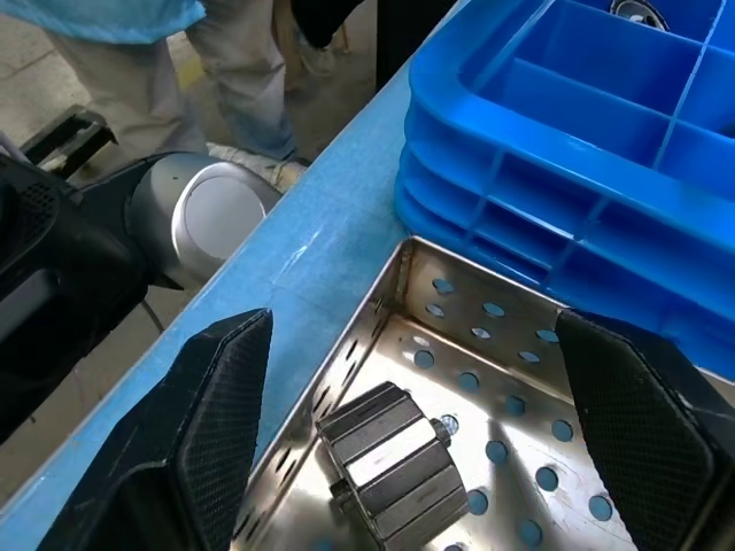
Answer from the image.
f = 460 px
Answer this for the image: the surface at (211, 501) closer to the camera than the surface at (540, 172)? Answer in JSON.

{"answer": true}

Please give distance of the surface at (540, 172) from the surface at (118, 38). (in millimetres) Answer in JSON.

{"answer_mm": 702}

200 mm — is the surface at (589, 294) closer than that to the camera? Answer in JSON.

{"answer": true}

